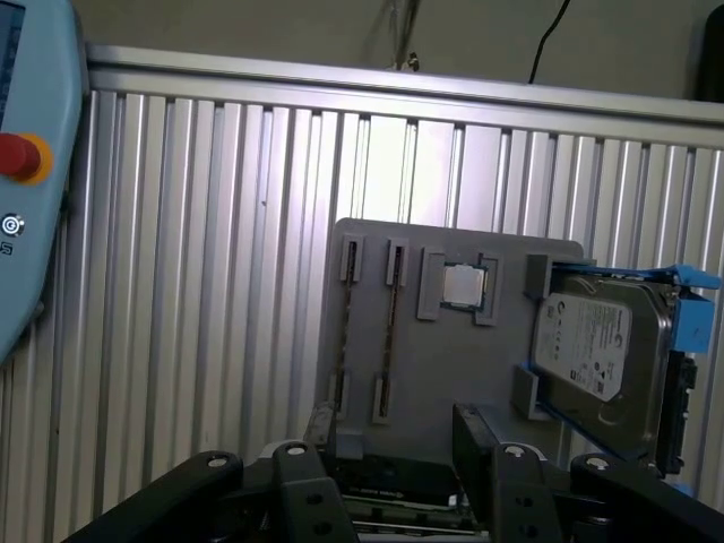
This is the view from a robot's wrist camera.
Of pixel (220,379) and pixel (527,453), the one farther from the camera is pixel (220,379).
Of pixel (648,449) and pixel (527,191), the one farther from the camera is pixel (527,191).
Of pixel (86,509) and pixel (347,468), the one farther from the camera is pixel (86,509).
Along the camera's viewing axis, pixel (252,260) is 37 centimetres out.
